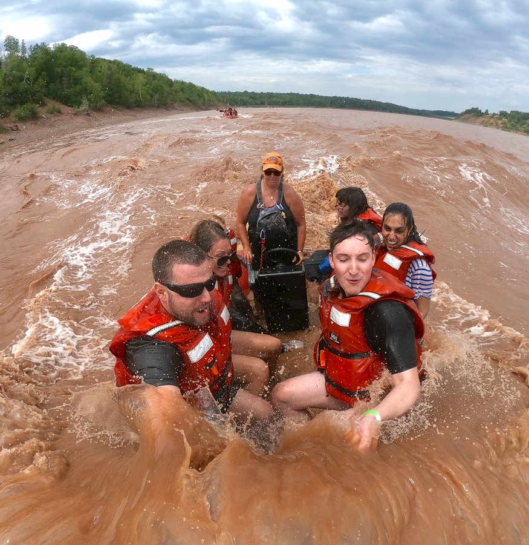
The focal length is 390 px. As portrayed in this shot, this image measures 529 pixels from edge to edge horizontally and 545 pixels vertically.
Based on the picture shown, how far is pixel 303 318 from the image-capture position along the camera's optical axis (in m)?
4.08

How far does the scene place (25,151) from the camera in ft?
51.5

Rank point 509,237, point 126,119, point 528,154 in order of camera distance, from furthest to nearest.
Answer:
1. point 126,119
2. point 528,154
3. point 509,237

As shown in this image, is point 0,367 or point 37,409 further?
point 0,367

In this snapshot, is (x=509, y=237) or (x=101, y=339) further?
(x=509, y=237)

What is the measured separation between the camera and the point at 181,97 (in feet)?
163

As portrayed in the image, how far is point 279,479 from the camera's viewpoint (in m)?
1.73

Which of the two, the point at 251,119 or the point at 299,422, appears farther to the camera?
the point at 251,119

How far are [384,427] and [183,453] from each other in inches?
41.9

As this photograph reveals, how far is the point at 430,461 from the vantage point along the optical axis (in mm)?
1979

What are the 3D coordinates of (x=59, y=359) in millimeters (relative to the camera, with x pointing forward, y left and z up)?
(3887, 2054, -869)

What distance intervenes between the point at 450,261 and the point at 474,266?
37 cm

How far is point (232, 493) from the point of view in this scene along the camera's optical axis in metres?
1.59

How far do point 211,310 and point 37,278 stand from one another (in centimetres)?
426

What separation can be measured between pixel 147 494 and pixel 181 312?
0.93m

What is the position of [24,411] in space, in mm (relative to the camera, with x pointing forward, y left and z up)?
(2621, 1622, -938)

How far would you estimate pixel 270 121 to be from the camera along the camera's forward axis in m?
21.6

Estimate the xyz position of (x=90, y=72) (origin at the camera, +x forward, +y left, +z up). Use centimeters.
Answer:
(3888, 1745, 1996)

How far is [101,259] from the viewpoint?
20.6 feet

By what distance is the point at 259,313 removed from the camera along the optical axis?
448 centimetres

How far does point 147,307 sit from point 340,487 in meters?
1.41

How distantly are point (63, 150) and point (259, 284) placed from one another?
14060mm

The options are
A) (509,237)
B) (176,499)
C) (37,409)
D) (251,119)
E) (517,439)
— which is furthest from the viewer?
(251,119)
